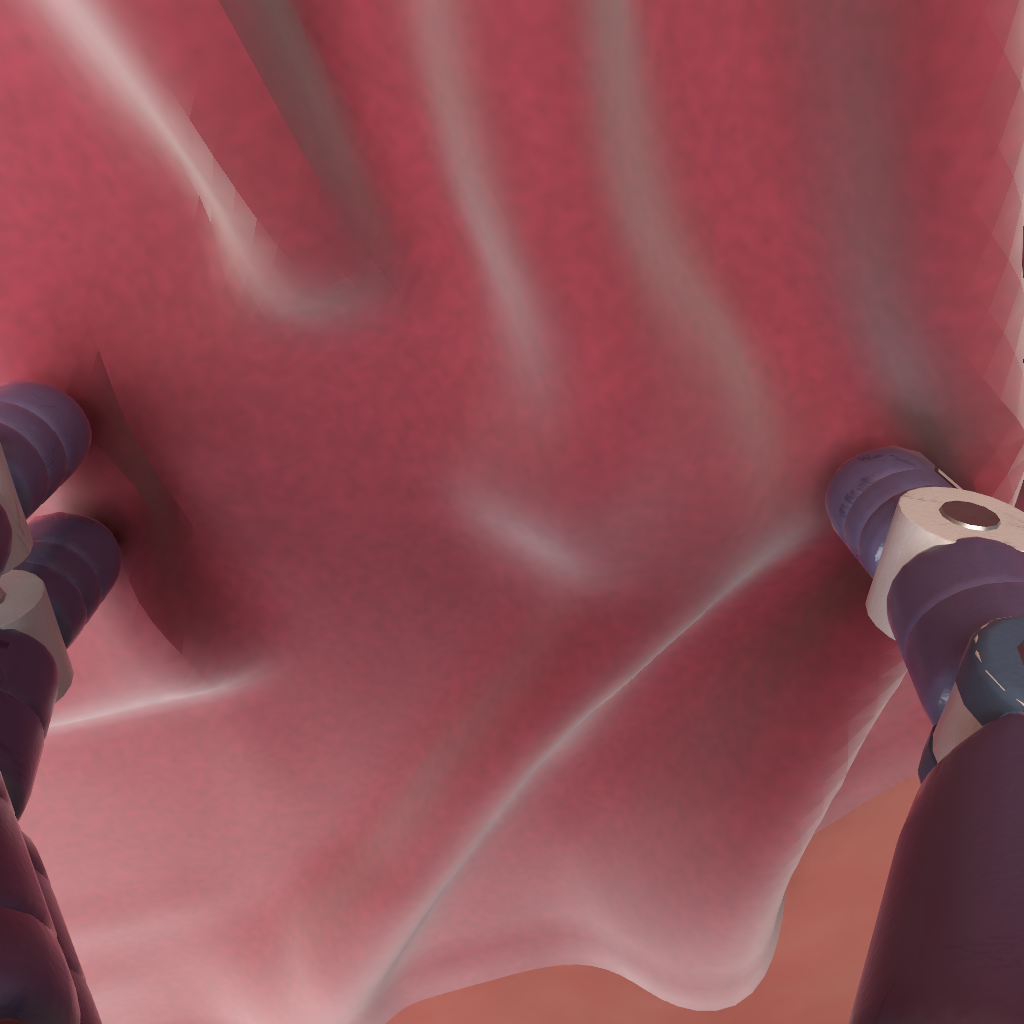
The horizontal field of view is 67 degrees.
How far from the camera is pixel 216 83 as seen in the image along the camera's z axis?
0.299 ft

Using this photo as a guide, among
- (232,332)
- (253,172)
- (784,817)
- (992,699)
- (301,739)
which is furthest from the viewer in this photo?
(301,739)

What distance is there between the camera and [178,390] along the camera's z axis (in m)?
0.133

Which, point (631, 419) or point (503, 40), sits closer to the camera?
point (503, 40)

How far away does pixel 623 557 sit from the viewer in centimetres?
13.6

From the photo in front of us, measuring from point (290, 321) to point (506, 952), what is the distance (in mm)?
189

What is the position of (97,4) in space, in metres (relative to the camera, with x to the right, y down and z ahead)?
(-0.047, -0.058, 0.087)

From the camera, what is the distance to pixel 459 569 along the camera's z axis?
0.155 meters

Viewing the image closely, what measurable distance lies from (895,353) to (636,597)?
59 mm

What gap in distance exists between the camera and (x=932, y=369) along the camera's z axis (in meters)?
0.115

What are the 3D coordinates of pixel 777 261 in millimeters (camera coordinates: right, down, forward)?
(44, -41, 126)

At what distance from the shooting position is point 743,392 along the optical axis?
0.127m

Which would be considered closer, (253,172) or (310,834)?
(253,172)

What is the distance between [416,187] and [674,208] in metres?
0.040

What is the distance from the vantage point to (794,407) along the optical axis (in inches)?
5.31

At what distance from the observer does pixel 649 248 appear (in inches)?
4.48

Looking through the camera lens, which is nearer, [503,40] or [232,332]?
[503,40]

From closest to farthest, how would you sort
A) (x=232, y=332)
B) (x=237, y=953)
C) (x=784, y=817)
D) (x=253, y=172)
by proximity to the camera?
(x=253, y=172) < (x=232, y=332) < (x=784, y=817) < (x=237, y=953)

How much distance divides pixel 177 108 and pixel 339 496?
0.229ft

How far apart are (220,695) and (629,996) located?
17.4 centimetres

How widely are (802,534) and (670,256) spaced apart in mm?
60

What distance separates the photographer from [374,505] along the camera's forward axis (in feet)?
0.481

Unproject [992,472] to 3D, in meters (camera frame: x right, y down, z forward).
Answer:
(0.076, -0.006, 0.120)
